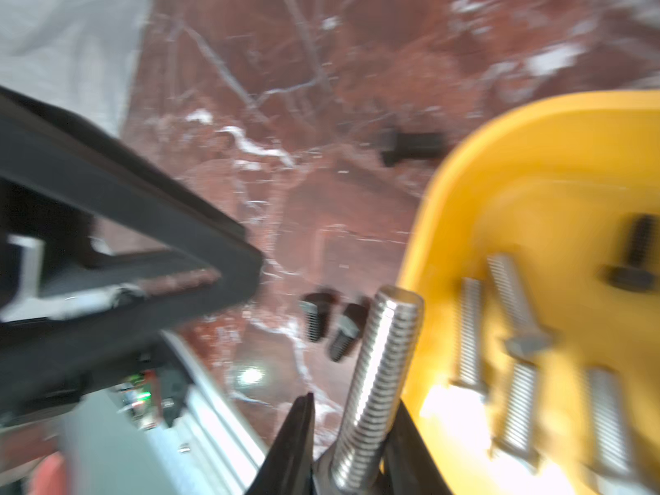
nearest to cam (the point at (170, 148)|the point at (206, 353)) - the point at (206, 353)
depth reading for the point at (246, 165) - 29.3 centimeters
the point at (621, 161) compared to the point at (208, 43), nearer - the point at (621, 161)
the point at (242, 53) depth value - 30.6 centimeters
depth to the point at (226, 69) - 32.0 centimeters
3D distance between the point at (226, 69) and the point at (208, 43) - 5.6 centimeters
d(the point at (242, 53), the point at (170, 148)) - 15.6 centimeters
